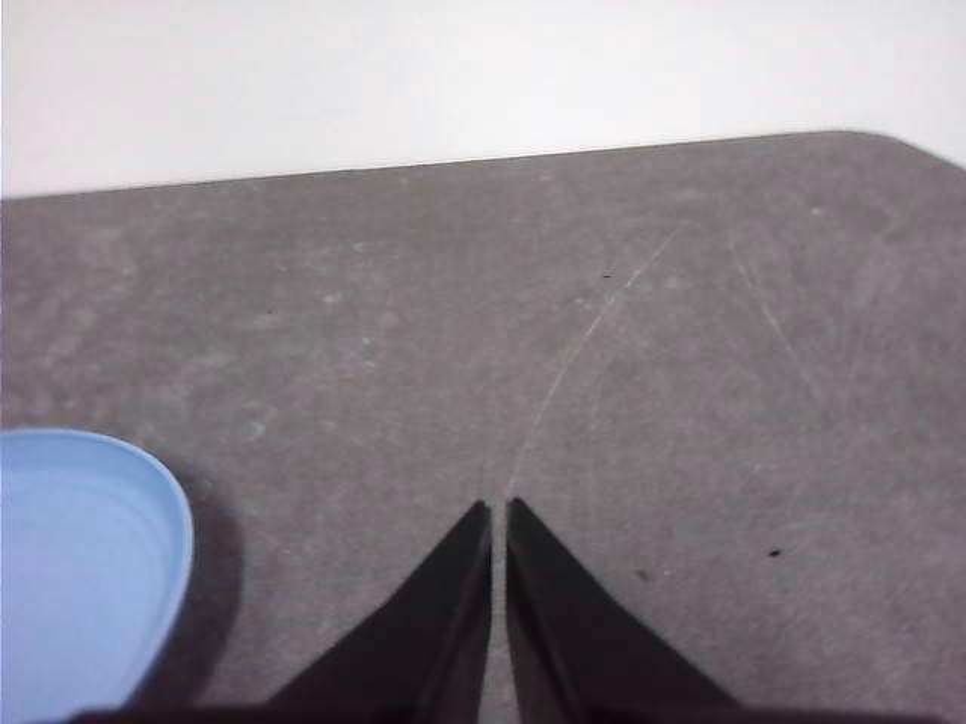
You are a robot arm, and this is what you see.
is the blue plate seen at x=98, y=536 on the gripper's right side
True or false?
False
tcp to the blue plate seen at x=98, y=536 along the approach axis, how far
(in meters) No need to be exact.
About 0.13 m
